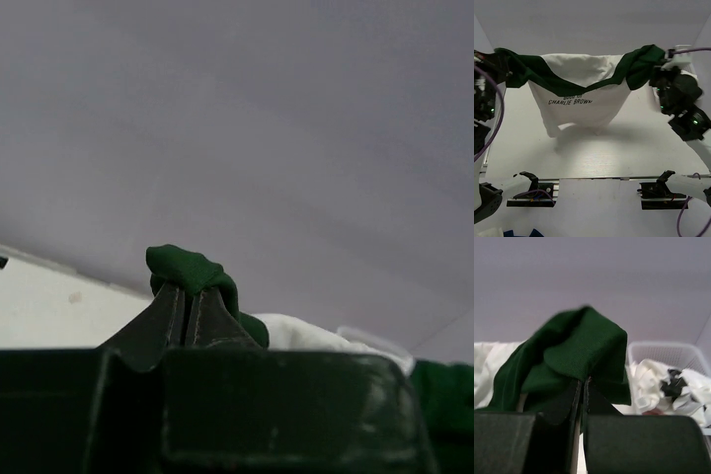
The camera sees the green sleeve at pixel (192, 271) at a depth of 0.134 m.
Comparing the spot at pixel (197, 281) and the spot at pixel (71, 76), the more distant object is the spot at pixel (71, 76).
For the spot at pixel (16, 252) versus the spot at pixel (367, 317), the deeper object is the spot at pixel (367, 317).
The distance from the camera to the spot at pixel (431, 178) is 0.739 m.
Measured from the camera, the spot at pixel (343, 69) is 0.609 m away.
The direct distance between the spot at pixel (343, 69) and the green sleeve at pixel (192, 271) works out to 0.575 m.
Measured point to point, the spot at pixel (431, 178) and the spot at pixel (71, 76) are 0.650 m apart.
The camera is separated from the spot at pixel (227, 49) by 0.579 m.
